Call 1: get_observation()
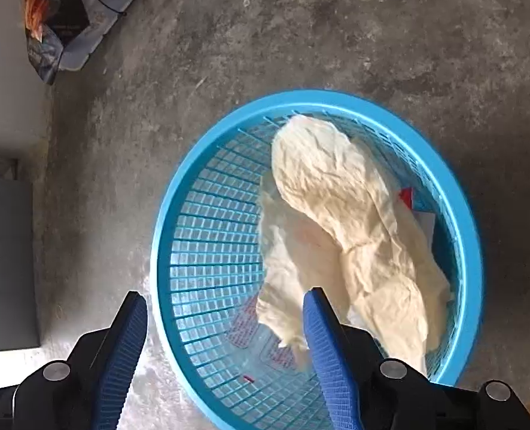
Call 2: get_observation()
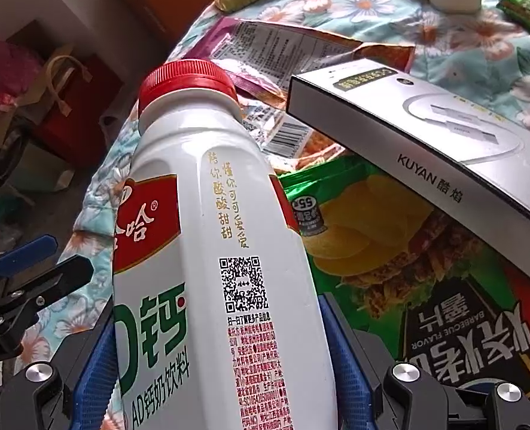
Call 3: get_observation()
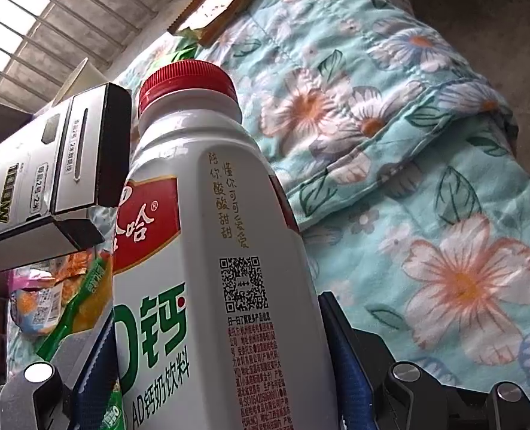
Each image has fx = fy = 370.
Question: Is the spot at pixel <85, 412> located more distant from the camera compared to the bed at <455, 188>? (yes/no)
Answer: no

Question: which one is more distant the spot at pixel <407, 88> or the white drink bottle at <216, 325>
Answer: the spot at pixel <407, 88>

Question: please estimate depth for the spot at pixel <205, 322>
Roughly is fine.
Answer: about 79 millimetres

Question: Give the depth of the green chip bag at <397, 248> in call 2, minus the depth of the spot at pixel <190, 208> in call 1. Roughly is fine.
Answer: -109 millimetres

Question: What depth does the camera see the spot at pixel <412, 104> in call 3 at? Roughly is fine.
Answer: about 177 millimetres

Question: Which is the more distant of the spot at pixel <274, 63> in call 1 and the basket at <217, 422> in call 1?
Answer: the spot at pixel <274, 63> in call 1

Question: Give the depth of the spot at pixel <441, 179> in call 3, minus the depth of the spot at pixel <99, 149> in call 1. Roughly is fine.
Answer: -581 millimetres

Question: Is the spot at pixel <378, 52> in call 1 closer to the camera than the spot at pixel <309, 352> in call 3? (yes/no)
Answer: no

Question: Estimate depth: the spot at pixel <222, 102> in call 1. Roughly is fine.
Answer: about 539 millimetres

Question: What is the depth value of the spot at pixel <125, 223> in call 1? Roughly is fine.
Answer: about 668 millimetres

